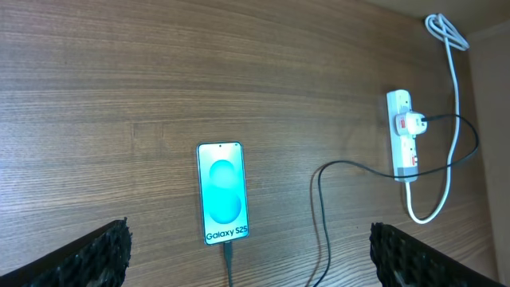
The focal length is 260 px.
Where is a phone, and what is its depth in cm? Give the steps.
Location: (220, 155)
Opposite edges: (218, 143), (227, 240)
Apparent span = √((227 - 218)² + (240 - 143)²) = 97 px
Physical span ≈ 14.4 cm
Depth = focal length × physical span / apparent span = 260 × 14.4 / 97 = 38.6 cm
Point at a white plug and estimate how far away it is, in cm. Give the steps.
Location: (411, 127)
Opposite edges: (396, 124), (426, 122)
Apparent span = √((426 - 396)² + (124 - 122)²) = 30 px
Physical span ≈ 6.5 cm
Depth = focal length × physical span / apparent span = 260 × 6.5 / 30 = 56.3 cm
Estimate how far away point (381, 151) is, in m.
0.566
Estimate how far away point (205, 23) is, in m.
0.406
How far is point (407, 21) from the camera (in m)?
0.666
